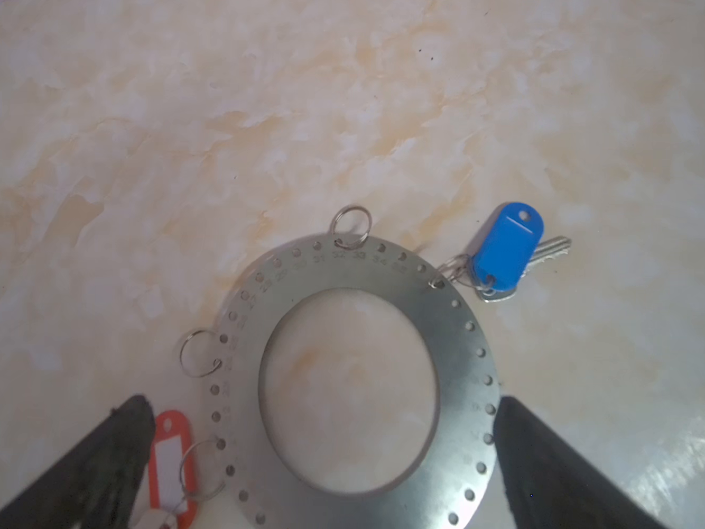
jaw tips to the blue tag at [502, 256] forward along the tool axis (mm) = 85
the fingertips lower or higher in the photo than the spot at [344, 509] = higher
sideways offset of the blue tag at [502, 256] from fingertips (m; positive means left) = -0.093
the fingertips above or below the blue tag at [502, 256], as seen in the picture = below
